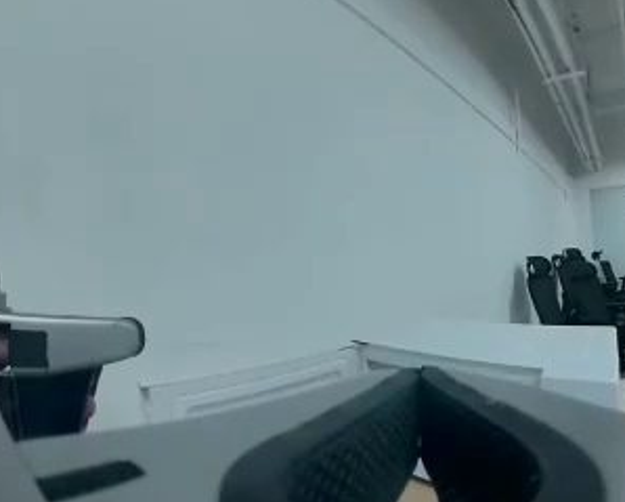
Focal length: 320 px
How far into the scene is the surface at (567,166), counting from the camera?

Roughly 3.918 m.

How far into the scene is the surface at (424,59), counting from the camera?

Roughly 1.365 m.

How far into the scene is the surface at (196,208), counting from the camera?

Roughly 0.762 m.

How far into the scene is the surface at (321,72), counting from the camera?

Roughly 0.980 m.

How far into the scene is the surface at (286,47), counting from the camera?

Roughly 0.892 m.

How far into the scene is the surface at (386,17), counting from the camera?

Roughly 1.187 m.

